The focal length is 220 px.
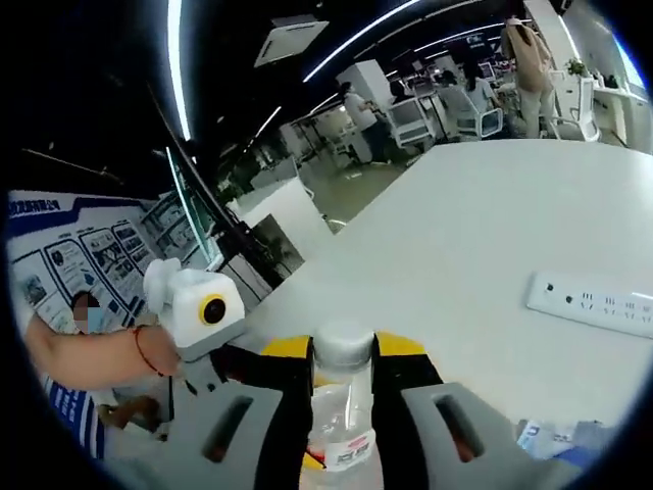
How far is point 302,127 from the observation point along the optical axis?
4563 millimetres

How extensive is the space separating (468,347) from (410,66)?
11.369 feet

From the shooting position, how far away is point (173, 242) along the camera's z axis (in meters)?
3.612

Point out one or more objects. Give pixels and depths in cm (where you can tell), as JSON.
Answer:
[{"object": "white power strip", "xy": [592, 301]}, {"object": "white cap", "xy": [344, 342], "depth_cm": 9.8}]

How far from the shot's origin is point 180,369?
11.1cm

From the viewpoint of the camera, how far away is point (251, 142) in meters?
4.337

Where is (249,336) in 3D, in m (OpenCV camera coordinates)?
(-0.083, 0.092, 0.175)

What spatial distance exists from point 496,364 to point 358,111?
3479mm

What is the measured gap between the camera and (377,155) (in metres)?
3.414

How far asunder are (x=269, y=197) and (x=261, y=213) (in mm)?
151

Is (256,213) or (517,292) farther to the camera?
(256,213)

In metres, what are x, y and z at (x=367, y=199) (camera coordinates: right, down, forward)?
(0.364, -0.466, 2.564)

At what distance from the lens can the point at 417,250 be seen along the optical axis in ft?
1.148

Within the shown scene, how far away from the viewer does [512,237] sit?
249 millimetres

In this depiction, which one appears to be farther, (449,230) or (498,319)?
(449,230)

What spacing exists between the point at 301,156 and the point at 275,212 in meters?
3.539

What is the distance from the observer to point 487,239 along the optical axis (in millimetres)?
279

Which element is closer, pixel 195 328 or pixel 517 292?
pixel 195 328
